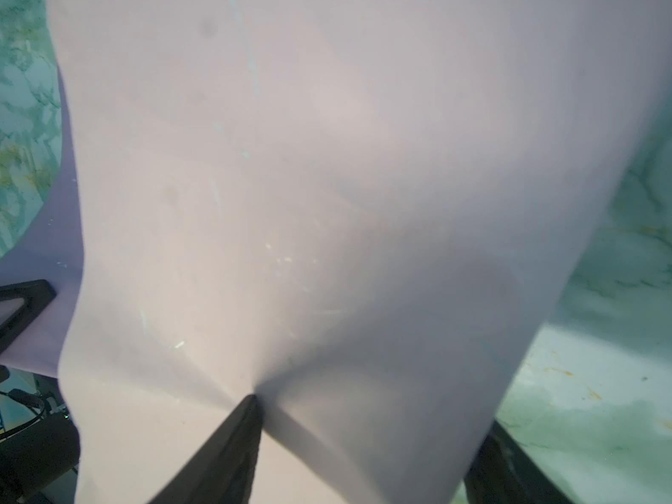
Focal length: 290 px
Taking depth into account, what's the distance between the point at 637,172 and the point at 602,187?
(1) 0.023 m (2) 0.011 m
2

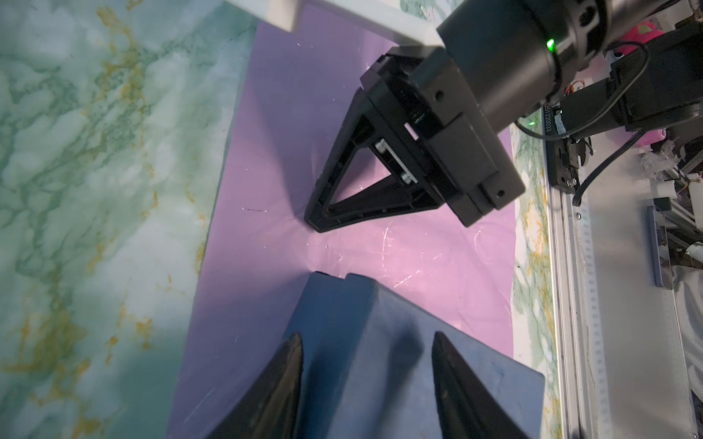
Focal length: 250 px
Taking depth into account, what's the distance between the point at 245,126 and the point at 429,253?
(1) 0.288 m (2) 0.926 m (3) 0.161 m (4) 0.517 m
3

